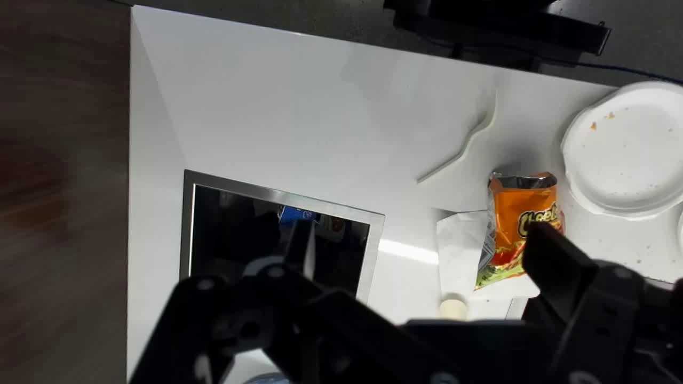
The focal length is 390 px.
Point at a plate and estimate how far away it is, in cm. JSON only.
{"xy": [622, 142], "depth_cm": 43.1}
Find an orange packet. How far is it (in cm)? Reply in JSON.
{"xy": [523, 196], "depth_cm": 40.4}
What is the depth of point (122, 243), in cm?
59.4
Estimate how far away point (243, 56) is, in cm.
49.2
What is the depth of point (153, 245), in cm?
60.0
